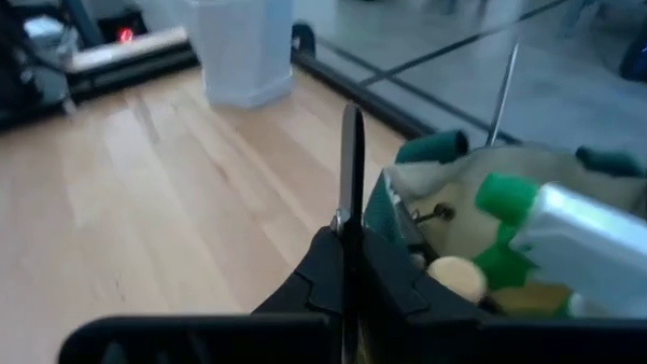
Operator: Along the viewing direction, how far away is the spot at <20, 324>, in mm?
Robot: I'd say 254 mm.
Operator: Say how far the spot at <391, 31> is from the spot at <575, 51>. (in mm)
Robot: About 1260 mm apart.
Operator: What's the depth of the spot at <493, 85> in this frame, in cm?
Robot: Its depth is about 210.6 cm.
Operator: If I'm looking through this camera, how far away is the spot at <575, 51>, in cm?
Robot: Depth: 237.1 cm.
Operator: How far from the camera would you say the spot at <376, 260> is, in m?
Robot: The camera is 0.081 m from the spot at <376, 260>.
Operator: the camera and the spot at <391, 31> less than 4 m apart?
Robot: Yep.
